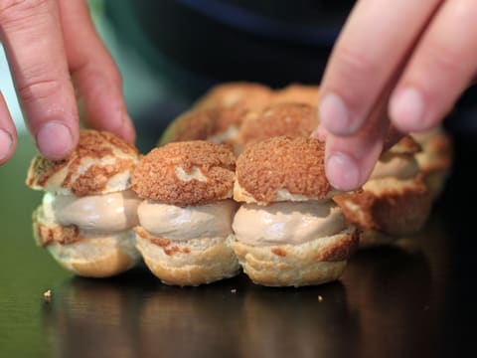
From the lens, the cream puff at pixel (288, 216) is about 0.468 metres away.
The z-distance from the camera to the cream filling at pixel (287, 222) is 0.467 metres.
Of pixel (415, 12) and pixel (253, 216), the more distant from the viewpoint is pixel (253, 216).
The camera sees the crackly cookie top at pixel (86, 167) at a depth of 0.492 metres.
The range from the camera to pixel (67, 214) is 0.493 metres.
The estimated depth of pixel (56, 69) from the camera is 0.482 metres.
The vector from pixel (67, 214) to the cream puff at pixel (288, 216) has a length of 0.082 metres.
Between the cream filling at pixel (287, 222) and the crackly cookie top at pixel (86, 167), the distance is 0.077 metres.
